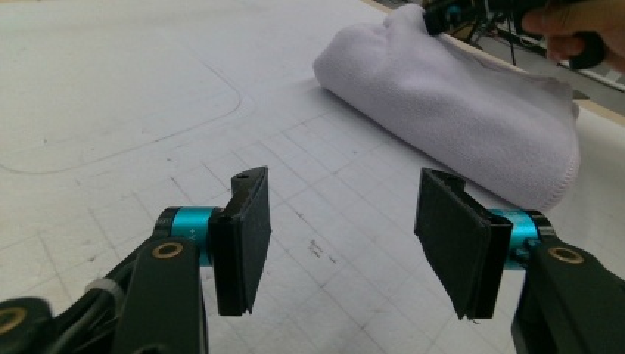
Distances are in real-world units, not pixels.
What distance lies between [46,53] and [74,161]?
126mm

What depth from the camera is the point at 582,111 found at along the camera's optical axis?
0.353 m

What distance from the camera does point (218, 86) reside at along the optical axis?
0.801 ft

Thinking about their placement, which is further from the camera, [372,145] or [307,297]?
[372,145]

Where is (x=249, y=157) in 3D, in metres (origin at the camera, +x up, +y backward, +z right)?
(0.012, -0.194, -0.038)

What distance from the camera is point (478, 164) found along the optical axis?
208mm

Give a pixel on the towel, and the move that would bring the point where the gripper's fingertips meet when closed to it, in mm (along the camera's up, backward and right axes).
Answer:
(456, 103), offset (57, -105, 89)

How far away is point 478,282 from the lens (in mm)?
71

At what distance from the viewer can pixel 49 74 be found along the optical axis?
8.48 inches

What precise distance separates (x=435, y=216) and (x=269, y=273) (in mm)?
81

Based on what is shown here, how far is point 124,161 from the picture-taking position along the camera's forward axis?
0.567ft

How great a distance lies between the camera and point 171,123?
20.3cm

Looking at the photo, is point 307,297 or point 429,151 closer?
point 307,297

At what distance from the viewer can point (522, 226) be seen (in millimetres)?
74

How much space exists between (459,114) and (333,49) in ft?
0.359

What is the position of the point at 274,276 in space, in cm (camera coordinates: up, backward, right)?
(-4.4, -14.3, -1.7)

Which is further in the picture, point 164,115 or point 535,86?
point 535,86

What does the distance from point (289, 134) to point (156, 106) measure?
0.295ft
